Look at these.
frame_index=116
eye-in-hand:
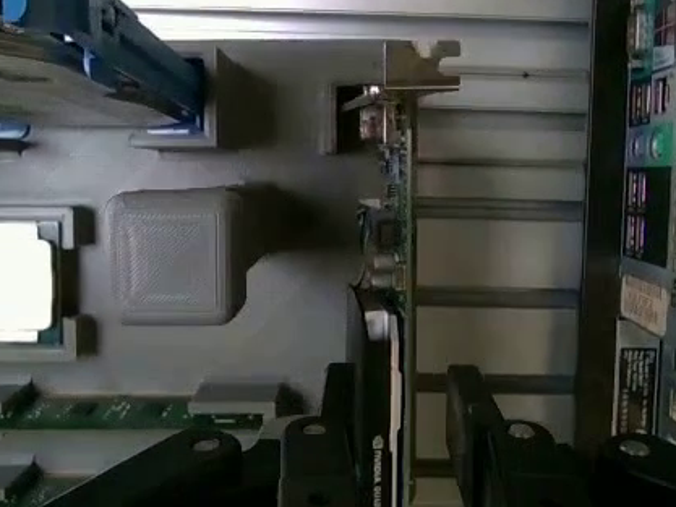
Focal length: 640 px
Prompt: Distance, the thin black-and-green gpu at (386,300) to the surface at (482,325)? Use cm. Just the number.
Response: 9.4

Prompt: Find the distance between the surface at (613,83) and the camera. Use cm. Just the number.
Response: 25.4

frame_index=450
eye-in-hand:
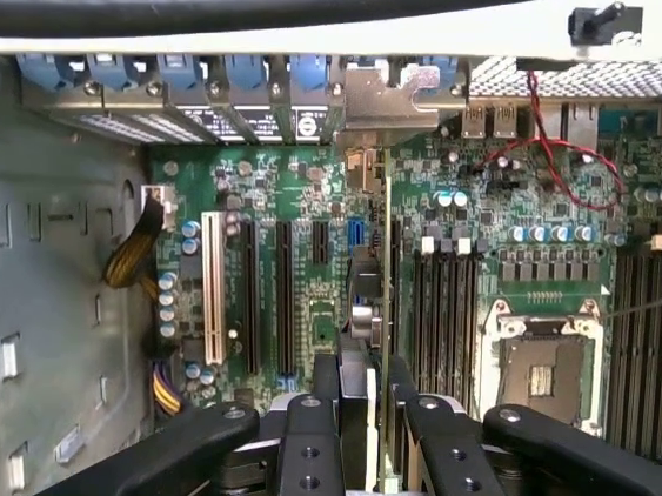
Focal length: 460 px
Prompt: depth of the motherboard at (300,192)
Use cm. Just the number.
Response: 26.9

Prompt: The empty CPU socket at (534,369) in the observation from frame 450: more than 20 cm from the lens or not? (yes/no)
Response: yes

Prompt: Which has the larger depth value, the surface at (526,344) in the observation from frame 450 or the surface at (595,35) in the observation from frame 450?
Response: surface at (526,344) in the observation from frame 450

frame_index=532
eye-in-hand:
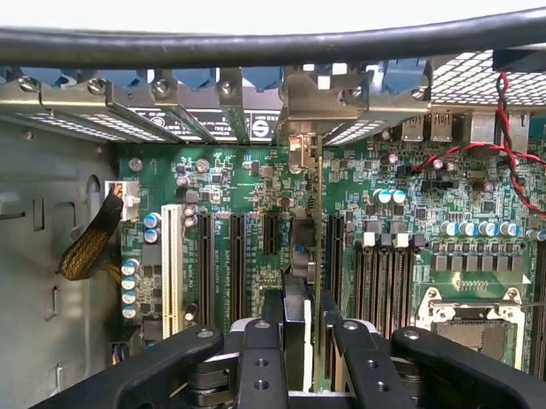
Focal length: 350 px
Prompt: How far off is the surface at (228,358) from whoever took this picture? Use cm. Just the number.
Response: 9.7

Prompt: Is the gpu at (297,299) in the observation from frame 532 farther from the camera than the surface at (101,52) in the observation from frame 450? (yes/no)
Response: yes

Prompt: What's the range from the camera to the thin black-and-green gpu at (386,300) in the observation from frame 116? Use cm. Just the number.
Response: 21.0

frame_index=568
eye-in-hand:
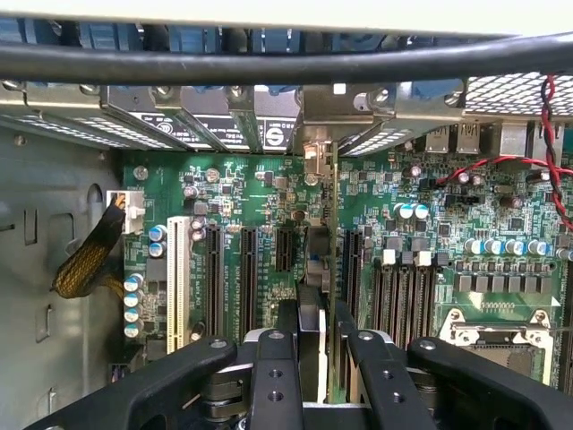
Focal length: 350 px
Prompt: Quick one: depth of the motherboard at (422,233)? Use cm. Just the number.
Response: 21.6

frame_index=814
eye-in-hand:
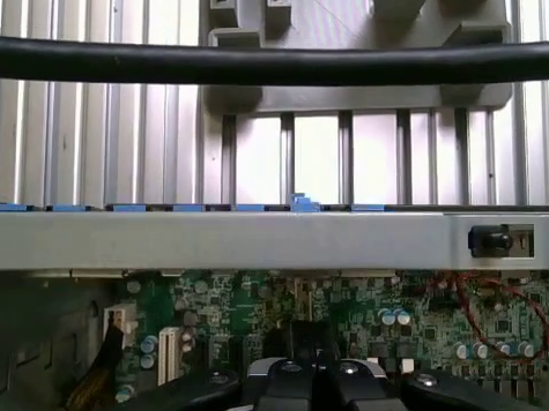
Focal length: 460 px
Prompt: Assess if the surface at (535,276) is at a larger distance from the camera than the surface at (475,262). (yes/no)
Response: yes

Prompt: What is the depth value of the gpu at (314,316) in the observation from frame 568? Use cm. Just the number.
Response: 13.2

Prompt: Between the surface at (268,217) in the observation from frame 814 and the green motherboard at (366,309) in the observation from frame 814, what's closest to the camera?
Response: surface at (268,217) in the observation from frame 814

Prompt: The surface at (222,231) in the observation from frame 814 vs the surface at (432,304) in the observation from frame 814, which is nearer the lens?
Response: surface at (222,231) in the observation from frame 814

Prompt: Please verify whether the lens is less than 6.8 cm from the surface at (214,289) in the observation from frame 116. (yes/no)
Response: no

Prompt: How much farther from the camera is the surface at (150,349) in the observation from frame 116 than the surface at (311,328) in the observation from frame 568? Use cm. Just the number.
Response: 16.2

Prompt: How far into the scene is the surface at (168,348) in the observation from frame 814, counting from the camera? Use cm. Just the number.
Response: 26.5

